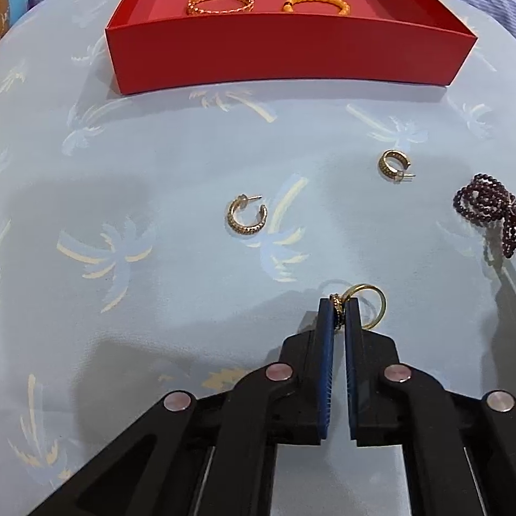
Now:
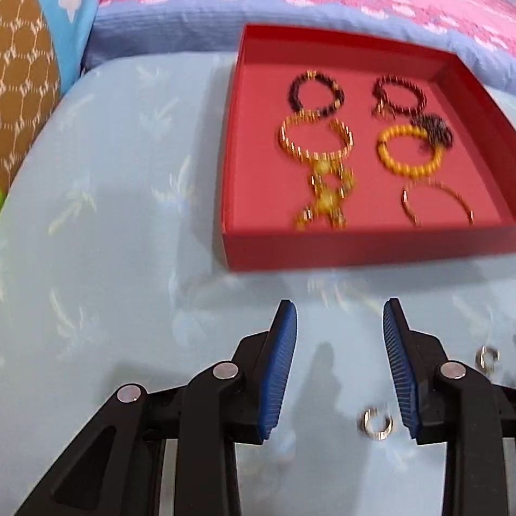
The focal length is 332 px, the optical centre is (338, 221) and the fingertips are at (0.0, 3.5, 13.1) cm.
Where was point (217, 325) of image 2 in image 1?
[99, 135]
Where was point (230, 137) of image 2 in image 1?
out of view
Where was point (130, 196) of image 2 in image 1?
[53, 65]
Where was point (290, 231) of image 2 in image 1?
[176, 18]
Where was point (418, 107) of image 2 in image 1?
out of view
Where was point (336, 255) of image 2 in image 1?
[221, 61]
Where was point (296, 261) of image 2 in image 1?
[183, 76]
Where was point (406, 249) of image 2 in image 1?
[286, 50]
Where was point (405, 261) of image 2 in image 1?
[299, 77]
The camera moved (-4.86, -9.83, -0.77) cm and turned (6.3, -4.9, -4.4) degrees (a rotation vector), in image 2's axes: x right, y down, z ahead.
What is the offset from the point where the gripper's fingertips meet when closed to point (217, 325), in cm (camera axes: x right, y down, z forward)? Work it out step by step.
In image 1: (99, 135)
Lens distortion: too large to triangulate
Depth by eye ~ 16.9 cm
Right of the camera ~ -6.7 cm
Down from the camera ~ 5.8 cm
From the fingertips = (right, down, depth) - fingertips = (-6.7, 5.8, 16.9) - (0.0, 3.5, 13.1) = (-6.7, 2.3, 3.8) cm
Would closing now pinch that exact spot? no
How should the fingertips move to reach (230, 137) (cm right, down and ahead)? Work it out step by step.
In image 1: out of view, so can't triangulate
Depth by eye ~ 18.9 cm
Right of the camera ~ -6.5 cm
Down from the camera ~ -5.1 cm
From the fingertips = (right, down, depth) - fingertips = (-6.5, -5.1, 18.9) - (0.0, 3.5, 13.1) = (-6.5, -8.6, 5.8) cm
Would closing now pinch that exact spot? no
